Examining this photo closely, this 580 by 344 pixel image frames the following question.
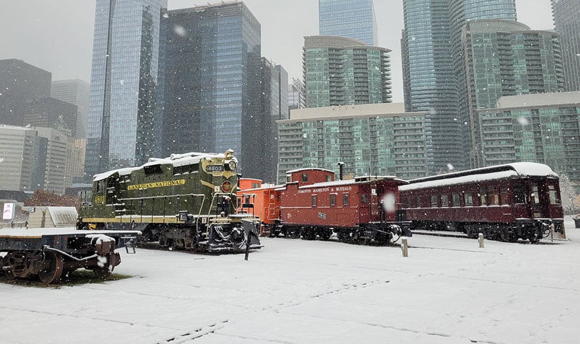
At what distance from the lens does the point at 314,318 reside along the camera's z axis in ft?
18.7

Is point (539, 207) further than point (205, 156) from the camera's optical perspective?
Yes

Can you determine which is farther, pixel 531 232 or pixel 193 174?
pixel 531 232

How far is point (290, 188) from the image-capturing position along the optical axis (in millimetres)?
25344

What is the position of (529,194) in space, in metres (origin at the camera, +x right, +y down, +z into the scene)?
(13.38, 1.24, 20.23)

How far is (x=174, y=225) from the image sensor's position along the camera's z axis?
1659 centimetres

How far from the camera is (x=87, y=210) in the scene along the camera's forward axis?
2023cm

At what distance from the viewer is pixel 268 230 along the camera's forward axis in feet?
88.4

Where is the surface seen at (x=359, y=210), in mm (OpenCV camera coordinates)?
(3800, 2139, 19859)

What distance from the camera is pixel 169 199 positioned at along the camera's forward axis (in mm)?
16812

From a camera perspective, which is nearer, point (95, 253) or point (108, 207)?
point (95, 253)

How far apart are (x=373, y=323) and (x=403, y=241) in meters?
9.26

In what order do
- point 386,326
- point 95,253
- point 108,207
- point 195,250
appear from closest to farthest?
point 386,326 < point 95,253 < point 195,250 < point 108,207

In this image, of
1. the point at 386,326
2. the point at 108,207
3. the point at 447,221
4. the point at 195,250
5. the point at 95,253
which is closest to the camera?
the point at 386,326

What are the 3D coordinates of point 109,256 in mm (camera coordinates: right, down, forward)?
(-4731, 2218, 9477)

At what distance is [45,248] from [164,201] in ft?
29.3

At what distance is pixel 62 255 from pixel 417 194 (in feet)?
83.7

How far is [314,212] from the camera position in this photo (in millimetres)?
23000

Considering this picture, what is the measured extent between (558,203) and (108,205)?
2471cm

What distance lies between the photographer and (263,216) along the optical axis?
89.0ft

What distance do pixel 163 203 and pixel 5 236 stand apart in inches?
335

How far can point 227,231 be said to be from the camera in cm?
1531

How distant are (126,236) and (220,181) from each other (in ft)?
21.5
